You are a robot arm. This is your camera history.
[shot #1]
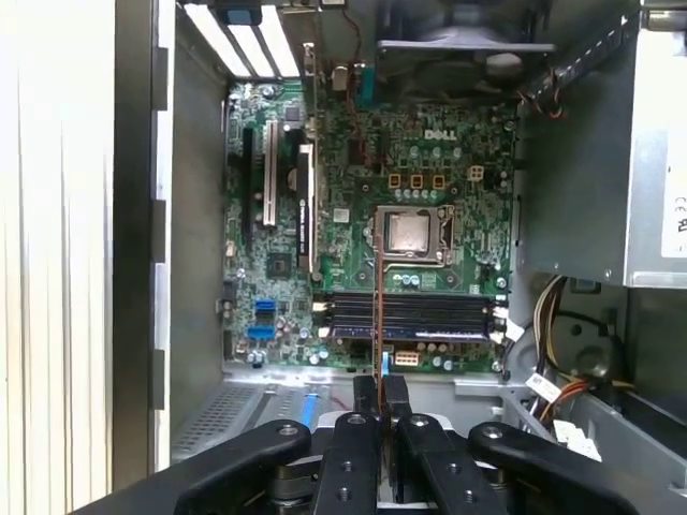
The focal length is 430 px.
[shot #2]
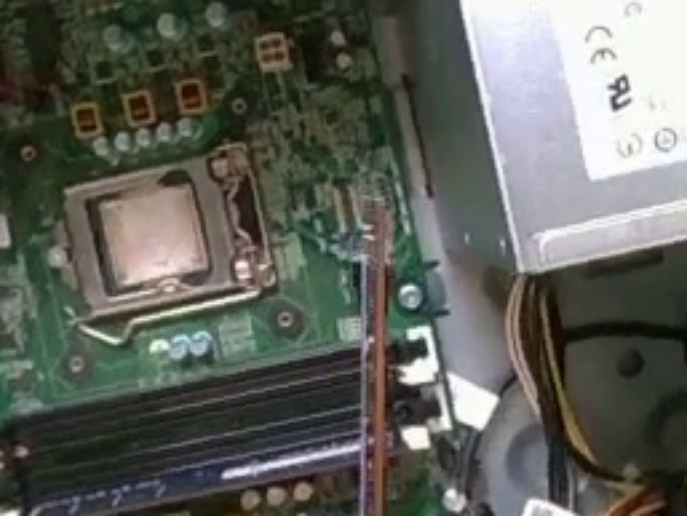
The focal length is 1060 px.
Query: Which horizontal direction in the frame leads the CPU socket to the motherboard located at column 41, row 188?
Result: left
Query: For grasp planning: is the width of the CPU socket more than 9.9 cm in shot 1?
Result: no
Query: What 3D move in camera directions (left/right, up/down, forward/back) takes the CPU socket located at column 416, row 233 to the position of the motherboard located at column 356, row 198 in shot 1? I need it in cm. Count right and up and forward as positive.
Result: -4.9, +3.0, +0.6
